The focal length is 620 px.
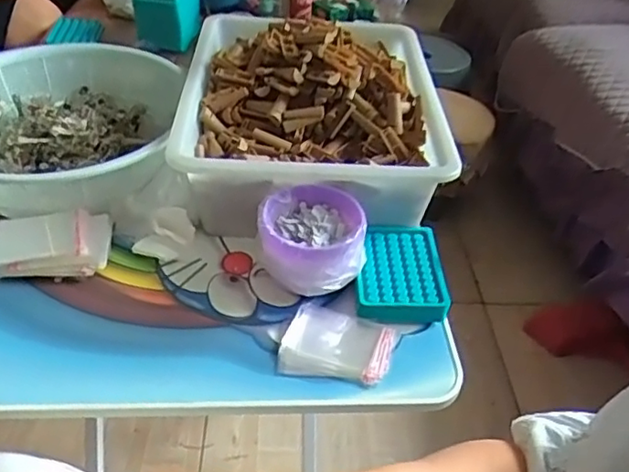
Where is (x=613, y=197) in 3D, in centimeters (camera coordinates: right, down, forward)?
(52.9, -6.9, 110.7)

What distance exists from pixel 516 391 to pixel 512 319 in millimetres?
202

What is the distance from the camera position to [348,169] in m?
0.652

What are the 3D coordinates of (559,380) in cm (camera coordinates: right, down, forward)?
(47.3, 27.9, 120.4)

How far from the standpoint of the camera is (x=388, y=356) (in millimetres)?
621

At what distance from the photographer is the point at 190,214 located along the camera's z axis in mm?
741

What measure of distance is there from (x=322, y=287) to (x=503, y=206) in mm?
880

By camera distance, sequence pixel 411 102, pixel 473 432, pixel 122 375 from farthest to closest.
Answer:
pixel 473 432
pixel 411 102
pixel 122 375

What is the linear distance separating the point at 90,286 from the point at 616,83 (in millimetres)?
1065

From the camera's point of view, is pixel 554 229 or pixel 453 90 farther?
pixel 453 90

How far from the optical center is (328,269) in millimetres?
638

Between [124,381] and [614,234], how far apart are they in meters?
0.850

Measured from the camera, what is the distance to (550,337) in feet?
4.214

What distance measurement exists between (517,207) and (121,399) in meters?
1.041

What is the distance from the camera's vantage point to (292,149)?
2.425ft

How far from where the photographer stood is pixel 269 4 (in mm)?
1337

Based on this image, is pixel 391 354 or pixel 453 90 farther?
pixel 453 90

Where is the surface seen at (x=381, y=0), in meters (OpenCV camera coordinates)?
(0.127, -0.446, 1.183)

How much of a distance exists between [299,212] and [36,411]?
32.3 cm

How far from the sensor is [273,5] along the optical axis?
1332mm

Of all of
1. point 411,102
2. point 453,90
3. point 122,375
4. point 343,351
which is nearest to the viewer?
point 122,375

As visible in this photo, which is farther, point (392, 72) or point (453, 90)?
point (453, 90)

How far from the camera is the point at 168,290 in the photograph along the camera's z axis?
2.212 feet
